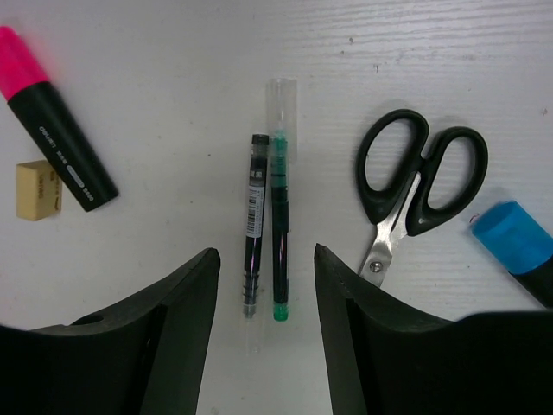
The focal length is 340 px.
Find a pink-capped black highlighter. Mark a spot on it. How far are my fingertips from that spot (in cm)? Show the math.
Where the fingertips would meet: pixel (266, 254), depth ≈ 14.9 cm
Pink-capped black highlighter: pixel (33, 98), depth ≈ 18.2 cm
Ahead = object depth - fingertip depth = 18.2 - 14.9 = 3.3 cm
Right of the fingertips ≈ -12.7 cm
Down from the fingertips ≈ -7.9 cm
Total distance = √(ahead² + right² + down²) = √(3.3² + (-12.7)² + (-7.9)²) = 15.3 cm
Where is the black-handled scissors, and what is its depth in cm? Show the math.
Location: (408, 190)
Edge pixels: (362, 141), (438, 224)
Apparent size = √((438 - 362)² + (224 - 141)²) = 113 px
Actual size ≈ 6.1 cm
Distance = focal length · actual size / apparent size = 340 · 6.1 / 113 = 18.4 cm
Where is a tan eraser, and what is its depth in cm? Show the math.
Location: (39, 183)
Edge pixels: (39, 161), (39, 219)
Apparent size = 219 - 161 = 58 px
Actual size ≈ 3.4 cm
Distance = focal length · actual size / apparent size = 340 · 3.4 / 58 = 19.9 cm
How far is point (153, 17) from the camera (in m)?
0.177
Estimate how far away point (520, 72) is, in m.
0.164
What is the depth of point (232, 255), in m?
0.211
